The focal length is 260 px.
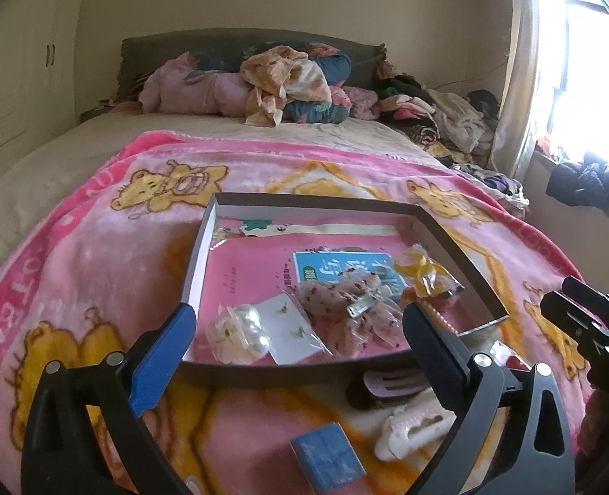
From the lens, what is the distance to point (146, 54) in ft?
4.135

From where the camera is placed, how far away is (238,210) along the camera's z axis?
0.320 m

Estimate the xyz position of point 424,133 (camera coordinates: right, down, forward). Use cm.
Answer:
(75.6, -69.9, 135.2)

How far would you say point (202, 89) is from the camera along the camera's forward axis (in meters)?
0.957

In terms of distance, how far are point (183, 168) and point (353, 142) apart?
2.050 feet

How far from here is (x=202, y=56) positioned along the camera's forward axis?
130.0 centimetres

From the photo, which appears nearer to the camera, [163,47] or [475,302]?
[475,302]

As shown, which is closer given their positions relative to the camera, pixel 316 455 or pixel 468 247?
pixel 316 455

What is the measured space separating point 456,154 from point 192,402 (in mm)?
1835

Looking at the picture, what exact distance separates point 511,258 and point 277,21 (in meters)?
2.178

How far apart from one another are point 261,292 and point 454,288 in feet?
0.633

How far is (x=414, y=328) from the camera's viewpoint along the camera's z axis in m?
0.094

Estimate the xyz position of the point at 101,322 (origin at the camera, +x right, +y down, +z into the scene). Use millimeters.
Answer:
(-178, 70, 166)

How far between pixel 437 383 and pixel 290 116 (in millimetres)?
1133

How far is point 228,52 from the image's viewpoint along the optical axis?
138.5 centimetres

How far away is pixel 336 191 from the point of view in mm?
444

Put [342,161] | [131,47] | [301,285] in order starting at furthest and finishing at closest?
[131,47]
[342,161]
[301,285]

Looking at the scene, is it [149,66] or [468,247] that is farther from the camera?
[149,66]

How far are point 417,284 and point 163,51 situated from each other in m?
2.182

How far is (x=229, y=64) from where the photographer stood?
1421 mm

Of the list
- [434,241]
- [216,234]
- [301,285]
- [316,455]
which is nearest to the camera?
[316,455]

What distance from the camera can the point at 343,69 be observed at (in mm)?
1100

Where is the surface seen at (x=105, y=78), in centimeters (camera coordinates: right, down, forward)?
(-178.9, -150.0, 136.5)
